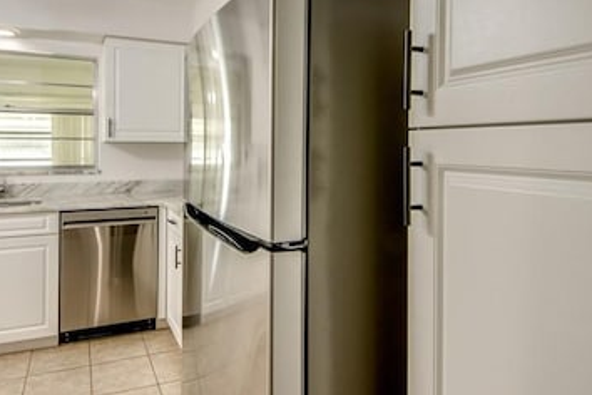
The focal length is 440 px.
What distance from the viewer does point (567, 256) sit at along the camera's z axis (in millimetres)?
695

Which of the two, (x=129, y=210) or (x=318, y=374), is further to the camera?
(x=129, y=210)

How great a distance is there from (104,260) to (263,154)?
7.44 feet

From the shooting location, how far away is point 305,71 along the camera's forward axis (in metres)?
0.97

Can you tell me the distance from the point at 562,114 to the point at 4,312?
3.01 m

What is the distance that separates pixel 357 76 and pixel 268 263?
488 mm

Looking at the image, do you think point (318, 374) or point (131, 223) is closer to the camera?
point (318, 374)

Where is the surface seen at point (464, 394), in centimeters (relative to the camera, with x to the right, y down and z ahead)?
(29, 35, 89)

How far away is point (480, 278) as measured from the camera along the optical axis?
84 centimetres

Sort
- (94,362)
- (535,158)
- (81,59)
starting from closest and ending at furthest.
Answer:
(535,158), (94,362), (81,59)

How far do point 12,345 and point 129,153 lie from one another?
1547 millimetres

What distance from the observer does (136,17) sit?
2983 mm

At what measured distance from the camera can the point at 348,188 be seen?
3.51 ft

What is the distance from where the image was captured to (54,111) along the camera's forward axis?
3108 millimetres

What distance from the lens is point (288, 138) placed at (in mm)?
984

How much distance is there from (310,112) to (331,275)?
38 cm

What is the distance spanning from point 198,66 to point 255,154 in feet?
1.67

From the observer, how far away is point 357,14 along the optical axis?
1.04 metres

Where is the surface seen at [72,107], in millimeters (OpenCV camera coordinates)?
(-1772, -709, 3181)

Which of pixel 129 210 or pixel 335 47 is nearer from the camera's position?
pixel 335 47

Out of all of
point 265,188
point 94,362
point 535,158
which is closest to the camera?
point 535,158

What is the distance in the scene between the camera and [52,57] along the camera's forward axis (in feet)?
9.97

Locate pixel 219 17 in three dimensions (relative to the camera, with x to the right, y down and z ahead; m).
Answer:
(-0.22, -0.51, 1.17)
